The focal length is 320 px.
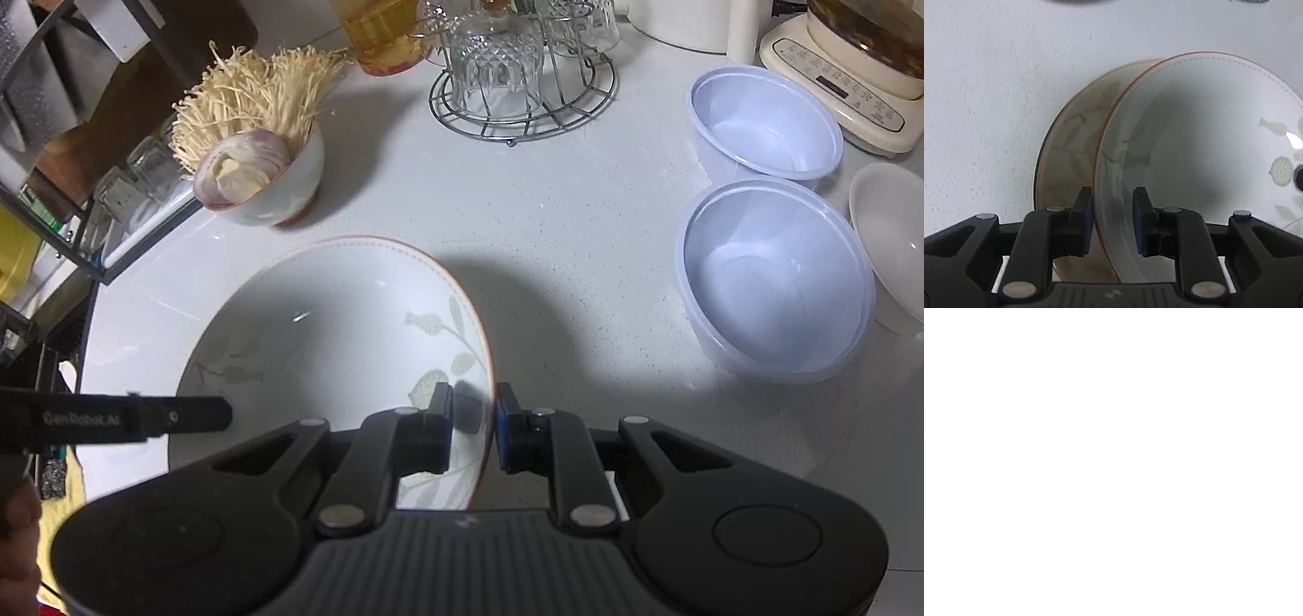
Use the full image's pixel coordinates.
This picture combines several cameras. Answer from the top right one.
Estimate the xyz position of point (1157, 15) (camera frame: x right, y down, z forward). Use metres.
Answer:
(0.042, -0.128, 0.277)

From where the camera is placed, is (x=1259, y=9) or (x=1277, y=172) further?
(x=1259, y=9)

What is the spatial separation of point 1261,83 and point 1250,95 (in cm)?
1.1

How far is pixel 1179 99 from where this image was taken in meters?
0.190

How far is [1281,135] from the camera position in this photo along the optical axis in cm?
20.7

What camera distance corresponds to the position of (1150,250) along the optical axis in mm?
107

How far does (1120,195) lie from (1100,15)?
0.563ft

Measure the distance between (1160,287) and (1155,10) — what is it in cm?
27.1

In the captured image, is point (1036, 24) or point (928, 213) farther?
point (1036, 24)

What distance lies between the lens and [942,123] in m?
0.203

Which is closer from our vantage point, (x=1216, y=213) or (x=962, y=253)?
(x=962, y=253)

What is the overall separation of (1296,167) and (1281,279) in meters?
0.175

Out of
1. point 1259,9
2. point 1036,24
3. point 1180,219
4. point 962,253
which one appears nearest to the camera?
point 962,253

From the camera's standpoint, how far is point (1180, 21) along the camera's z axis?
283mm

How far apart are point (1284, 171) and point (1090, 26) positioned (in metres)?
0.193

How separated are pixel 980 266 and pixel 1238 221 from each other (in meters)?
0.080

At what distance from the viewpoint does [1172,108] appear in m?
0.190

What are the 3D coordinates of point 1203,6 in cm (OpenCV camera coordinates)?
(9.5, -15.1, 29.8)

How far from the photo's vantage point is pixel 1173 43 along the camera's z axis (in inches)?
10.80

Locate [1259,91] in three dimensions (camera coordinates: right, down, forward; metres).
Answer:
(0.100, -0.041, 0.201)

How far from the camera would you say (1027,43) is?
23.5 cm

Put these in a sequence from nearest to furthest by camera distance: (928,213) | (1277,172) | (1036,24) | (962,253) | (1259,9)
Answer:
(962,253)
(928,213)
(1277,172)
(1036,24)
(1259,9)

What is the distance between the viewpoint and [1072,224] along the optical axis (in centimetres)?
10.5
